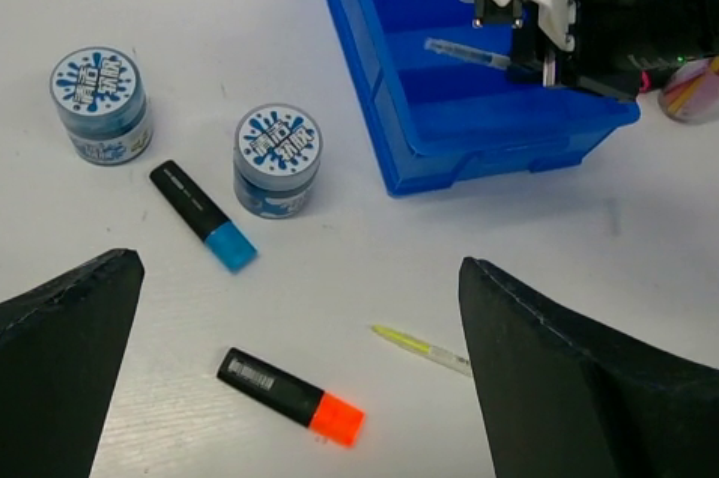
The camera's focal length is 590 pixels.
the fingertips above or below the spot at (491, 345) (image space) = above
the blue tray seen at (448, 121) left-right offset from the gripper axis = right 11.8 centimetres
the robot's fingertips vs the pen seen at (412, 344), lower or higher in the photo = higher
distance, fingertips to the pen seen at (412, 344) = 31.5 centimetres
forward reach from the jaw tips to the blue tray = 31.0 centimetres
